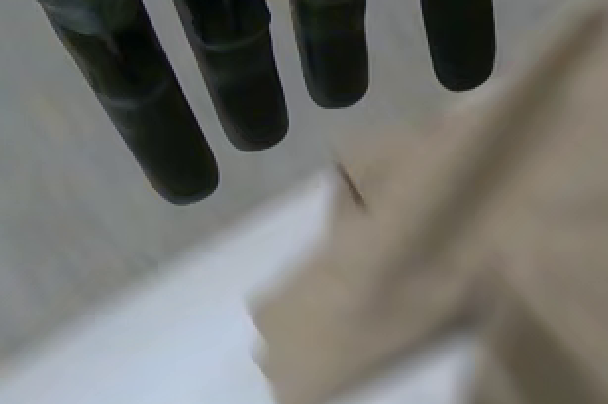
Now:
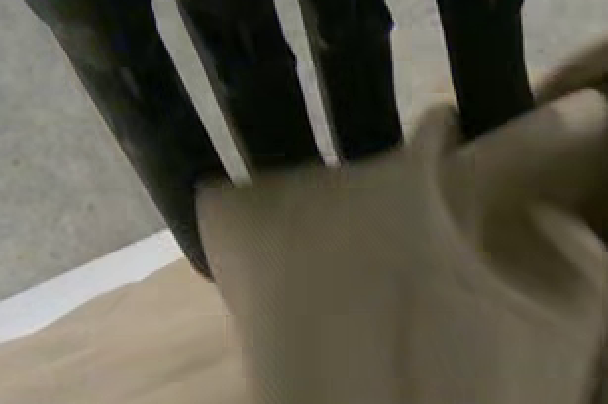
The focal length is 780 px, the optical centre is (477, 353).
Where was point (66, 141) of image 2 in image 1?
[380, 20]
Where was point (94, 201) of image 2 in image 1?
[403, 72]
